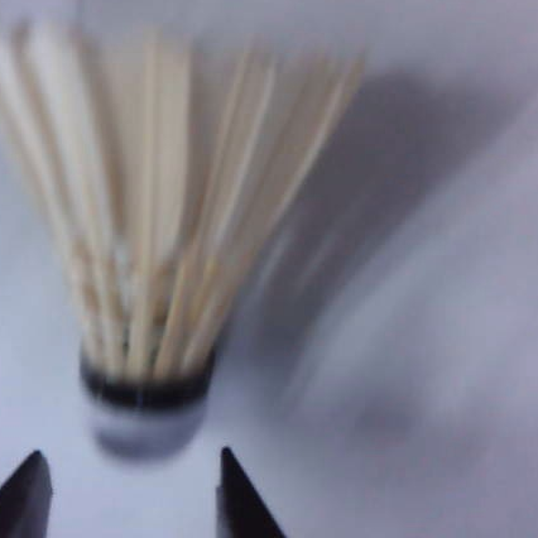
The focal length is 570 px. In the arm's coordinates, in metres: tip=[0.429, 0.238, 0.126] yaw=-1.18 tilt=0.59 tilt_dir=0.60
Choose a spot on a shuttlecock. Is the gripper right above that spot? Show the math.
Shuttlecock: pixel (162, 212)
Spot straight below the gripper: (144, 444)
Offset right in the picture ≈ 0.005 m
Offset up in the picture ≈ 0.040 m
Picture right, in the arm's axes = (cos(yaw), sin(yaw)) = (cos(-1.18), sin(-1.18)) = (0.381, -0.925)
Picture up, in the arm's axes = (-sin(yaw), cos(yaw)) = (0.925, 0.381)
Move = offset right × picture right + offset up × picture up = 0.005 × (0.381, -0.925) + 0.040 × (0.925, 0.381) = (0.039, 0.011) m
New position = tip + move = (0.429, 0.238) + (0.039, 0.011) = (0.468, 0.249) m
Distance to move = √(0.039² + 0.011²) = 0.041 m
Lined up (within 0.02 m)? 0.041 ≥ 0.02, so no
